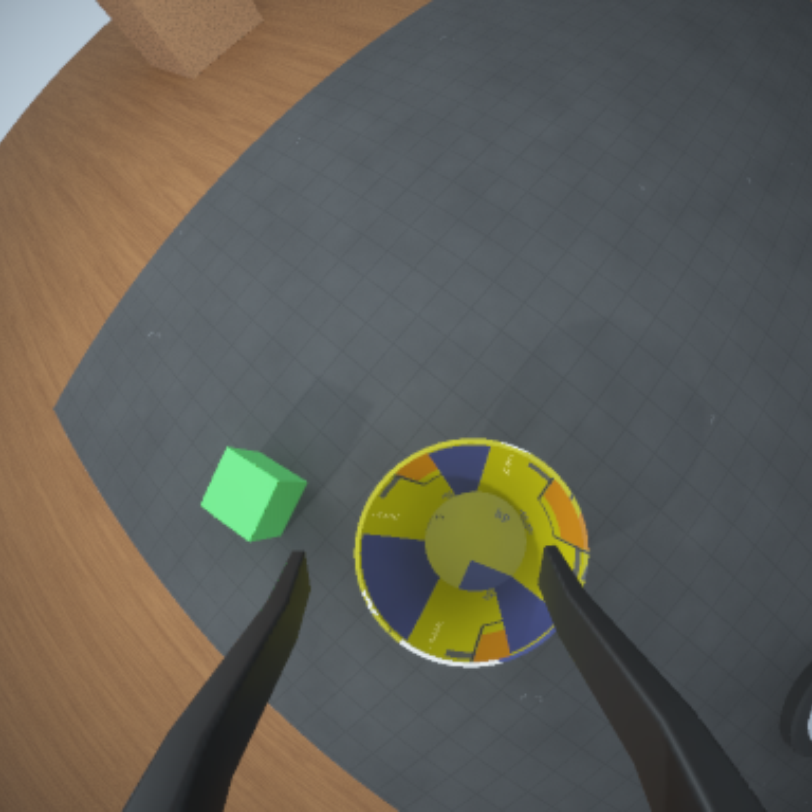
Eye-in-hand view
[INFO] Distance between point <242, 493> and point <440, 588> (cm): 13.2
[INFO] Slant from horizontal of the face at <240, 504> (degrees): 0
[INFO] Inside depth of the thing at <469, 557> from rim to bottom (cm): 5.8
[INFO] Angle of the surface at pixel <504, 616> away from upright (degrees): 23
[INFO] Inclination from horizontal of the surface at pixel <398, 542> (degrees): 66
